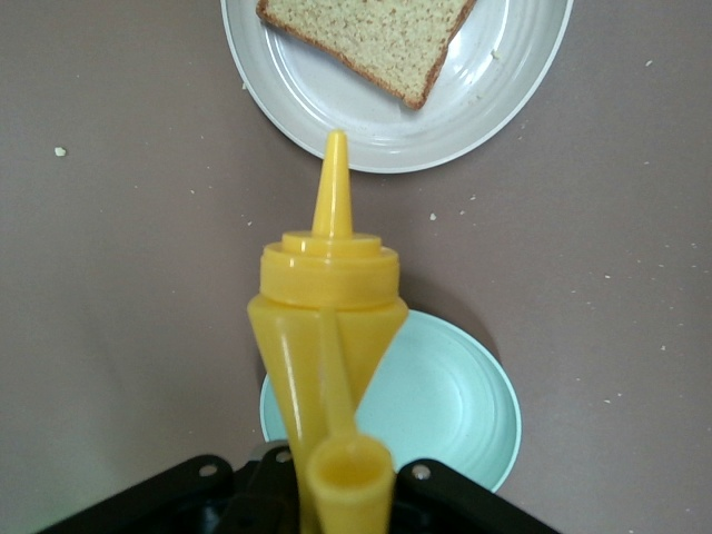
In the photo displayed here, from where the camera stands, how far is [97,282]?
1.164 ft

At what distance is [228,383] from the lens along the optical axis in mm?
367

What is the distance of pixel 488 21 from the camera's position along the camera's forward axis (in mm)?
254

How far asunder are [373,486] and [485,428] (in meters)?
0.263

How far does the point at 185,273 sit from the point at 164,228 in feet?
0.125

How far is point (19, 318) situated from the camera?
0.377 m

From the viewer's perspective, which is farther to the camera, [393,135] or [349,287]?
[393,135]

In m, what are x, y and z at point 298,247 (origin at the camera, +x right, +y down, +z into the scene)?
(-0.018, -0.006, 0.127)

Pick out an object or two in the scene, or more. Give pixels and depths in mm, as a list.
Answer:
- beige plate [490, 99]: 261 mm
- yellow squeeze bottle [328, 324]: 117 mm

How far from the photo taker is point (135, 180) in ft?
1.061

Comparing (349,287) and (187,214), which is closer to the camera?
(349,287)

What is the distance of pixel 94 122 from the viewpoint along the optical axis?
31.4cm

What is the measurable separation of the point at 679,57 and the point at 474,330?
8.32 inches

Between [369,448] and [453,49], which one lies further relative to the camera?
[453,49]

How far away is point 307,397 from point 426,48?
0.709 ft

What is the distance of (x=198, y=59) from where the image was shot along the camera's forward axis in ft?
0.953

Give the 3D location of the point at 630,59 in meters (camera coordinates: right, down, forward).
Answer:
(0.163, -0.126, 0.256)

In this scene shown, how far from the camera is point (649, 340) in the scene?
305mm
